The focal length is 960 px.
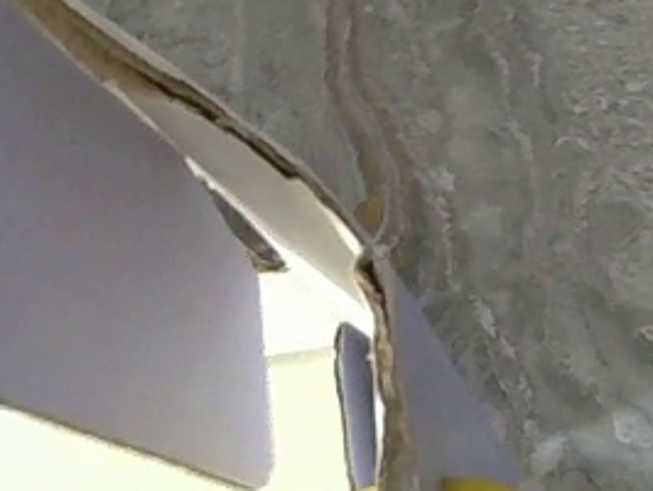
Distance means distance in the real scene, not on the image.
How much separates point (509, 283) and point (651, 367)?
0.116 ft

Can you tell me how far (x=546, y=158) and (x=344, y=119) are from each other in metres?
0.05

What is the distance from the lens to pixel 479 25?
228mm

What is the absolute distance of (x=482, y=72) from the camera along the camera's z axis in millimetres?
225

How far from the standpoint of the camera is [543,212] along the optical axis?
21.4 cm

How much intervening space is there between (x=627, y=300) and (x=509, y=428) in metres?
0.04

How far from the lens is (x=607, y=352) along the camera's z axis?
0.20 m

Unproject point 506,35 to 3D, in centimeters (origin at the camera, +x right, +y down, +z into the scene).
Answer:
(4.4, -5.1, 22.5)

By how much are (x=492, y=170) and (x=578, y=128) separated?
22 mm

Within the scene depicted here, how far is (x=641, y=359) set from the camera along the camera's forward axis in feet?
0.66

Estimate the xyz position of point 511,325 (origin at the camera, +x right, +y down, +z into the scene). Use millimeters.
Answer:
(41, 18, 212)

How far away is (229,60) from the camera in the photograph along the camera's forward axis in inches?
9.75

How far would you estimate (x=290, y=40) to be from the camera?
0.798ft

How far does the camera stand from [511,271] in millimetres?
214

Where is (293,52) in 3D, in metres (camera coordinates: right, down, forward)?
(-0.008, -0.049, 0.242)

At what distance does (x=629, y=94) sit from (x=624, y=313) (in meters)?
0.05

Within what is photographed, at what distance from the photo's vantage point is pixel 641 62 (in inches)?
8.40
